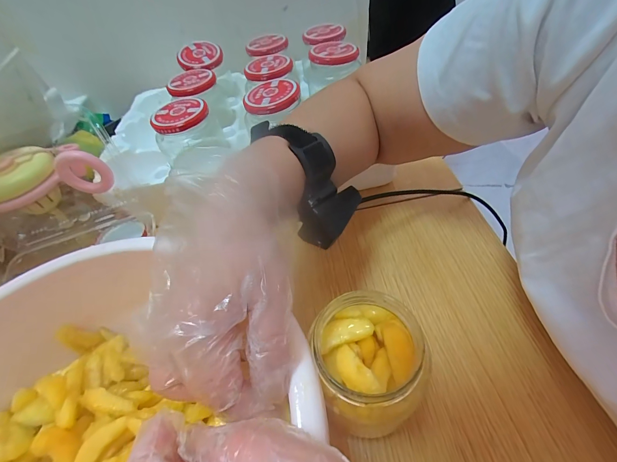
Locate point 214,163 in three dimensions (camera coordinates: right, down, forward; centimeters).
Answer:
(-14.2, -10.2, 44.7)

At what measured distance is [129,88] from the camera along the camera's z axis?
26.69 inches

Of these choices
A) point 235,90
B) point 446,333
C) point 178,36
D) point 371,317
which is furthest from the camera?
point 235,90

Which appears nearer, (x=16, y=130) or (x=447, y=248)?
(x=447, y=248)

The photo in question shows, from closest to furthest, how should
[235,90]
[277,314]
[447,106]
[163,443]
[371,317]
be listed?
[163,443] → [277,314] → [371,317] → [447,106] → [235,90]

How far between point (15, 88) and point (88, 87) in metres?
0.31

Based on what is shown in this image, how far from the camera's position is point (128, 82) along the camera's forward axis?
2.148 feet

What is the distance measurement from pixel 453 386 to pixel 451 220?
196 millimetres

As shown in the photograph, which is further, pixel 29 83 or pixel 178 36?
pixel 178 36

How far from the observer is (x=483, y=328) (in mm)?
286

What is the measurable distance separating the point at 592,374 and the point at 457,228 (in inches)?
7.44

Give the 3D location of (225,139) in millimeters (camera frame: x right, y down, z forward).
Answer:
(-122, -135, 438)

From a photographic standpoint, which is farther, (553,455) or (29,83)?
(29,83)

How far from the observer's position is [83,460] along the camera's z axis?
0.19 m

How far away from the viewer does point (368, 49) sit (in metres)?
0.63

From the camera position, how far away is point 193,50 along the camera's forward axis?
1.576 ft

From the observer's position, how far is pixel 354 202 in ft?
0.90

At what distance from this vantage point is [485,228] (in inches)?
13.99

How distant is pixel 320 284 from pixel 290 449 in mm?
233

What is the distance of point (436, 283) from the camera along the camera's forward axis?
32.2 centimetres

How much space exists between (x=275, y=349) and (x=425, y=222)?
0.28 m

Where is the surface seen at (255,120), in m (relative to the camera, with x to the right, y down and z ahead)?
(-0.065, -0.135, 0.364)

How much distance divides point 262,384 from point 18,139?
1.876ft
